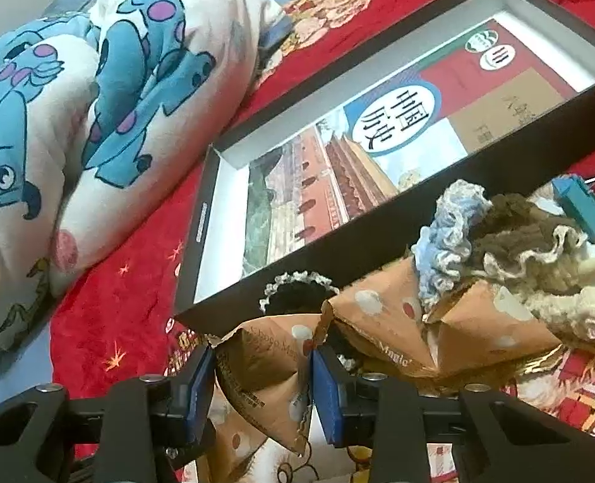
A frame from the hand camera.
the spot at (x=182, y=345) camera depth (cm) = 34.0
depth at the spot at (x=476, y=130) (cm) = 28.3
more distant of the spot at (x=294, y=114) / the spot at (x=441, y=317) = spot at (x=294, y=114)
depth of the spot at (x=42, y=214) (cm) = 52.7
